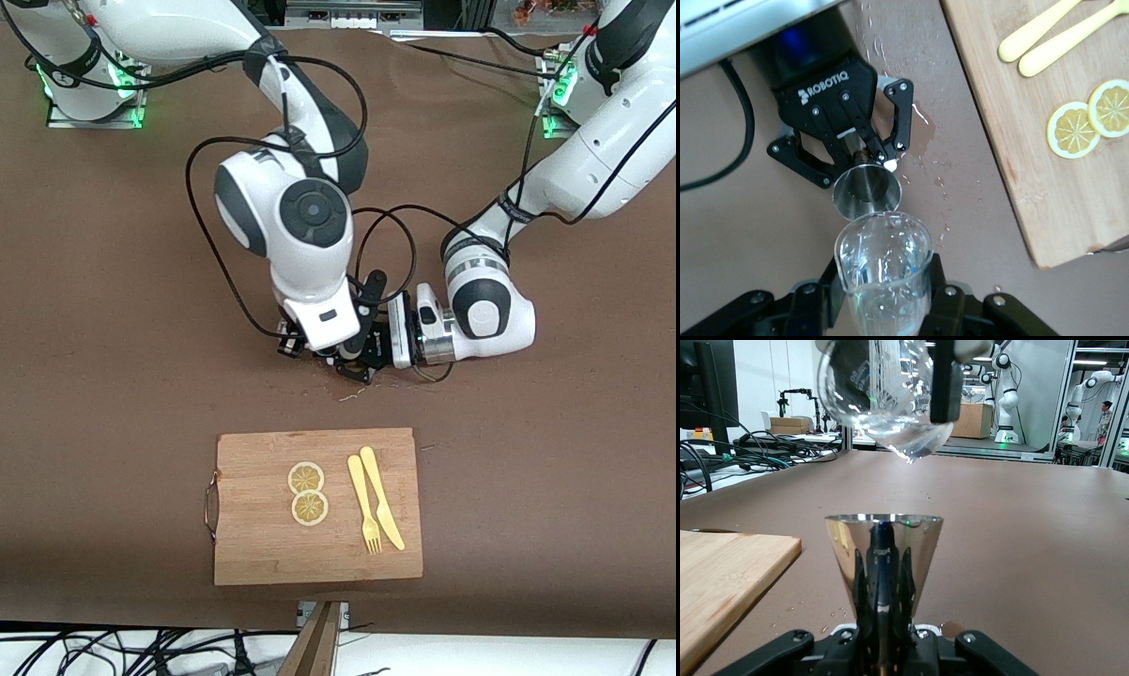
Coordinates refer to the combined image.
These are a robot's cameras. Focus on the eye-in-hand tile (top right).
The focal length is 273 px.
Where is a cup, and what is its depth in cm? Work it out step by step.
Pixel: (867, 192)
Edge pixels: (832, 198), (899, 182)
Span in pixels = √((899 − 832)² + (198 − 182)²) = 69 px
Real span ≈ 4.7 cm
Distance = focal length × real span / span in pixels = 273 × 4.7 / 69 = 18.6 cm
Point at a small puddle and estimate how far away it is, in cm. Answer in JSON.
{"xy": [922, 115], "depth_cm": 29.5}
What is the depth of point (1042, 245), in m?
0.31
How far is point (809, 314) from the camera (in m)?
0.10
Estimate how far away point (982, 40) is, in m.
0.26
